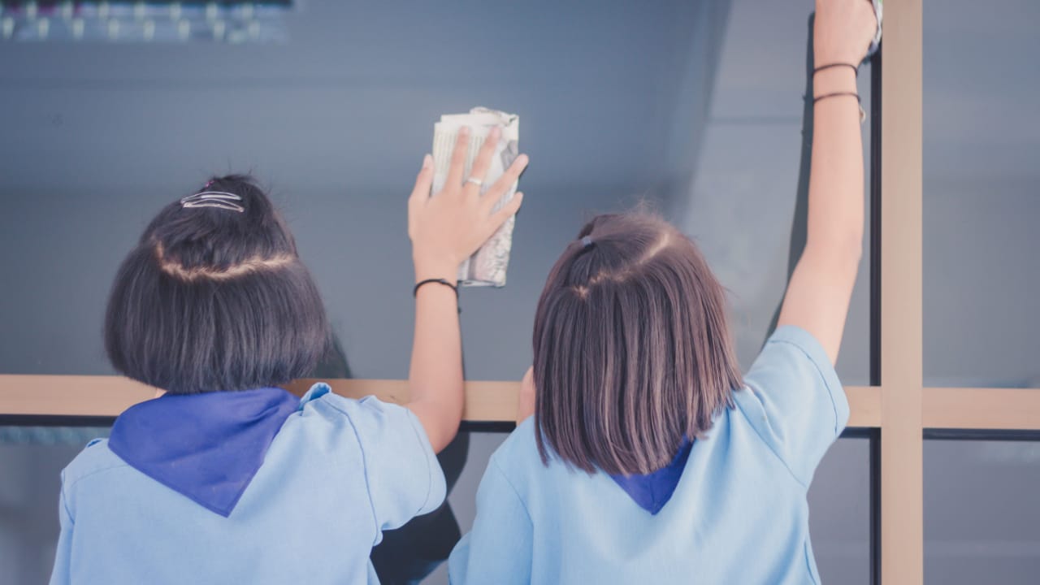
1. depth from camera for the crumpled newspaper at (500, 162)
84.7 centimeters
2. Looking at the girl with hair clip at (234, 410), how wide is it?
31.5 centimeters
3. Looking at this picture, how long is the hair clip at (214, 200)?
5.2 centimeters
